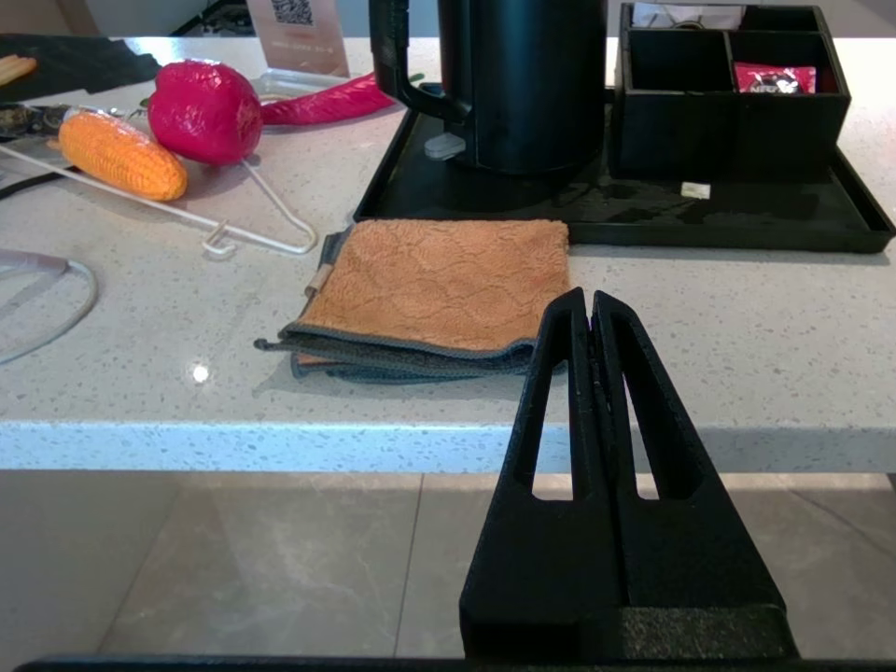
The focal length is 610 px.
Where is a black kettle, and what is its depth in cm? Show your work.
Pixel: (517, 105)
Endpoints: (381, 87), (603, 87)
Size in pixels = 603 - 381 = 222 px
Physical size: about 16.6 cm
Distance = focal length * physical size / size in pixels = 610 * 16.6 / 222 = 45.6 cm
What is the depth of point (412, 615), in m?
1.101
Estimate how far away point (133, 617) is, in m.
1.101
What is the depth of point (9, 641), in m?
0.906
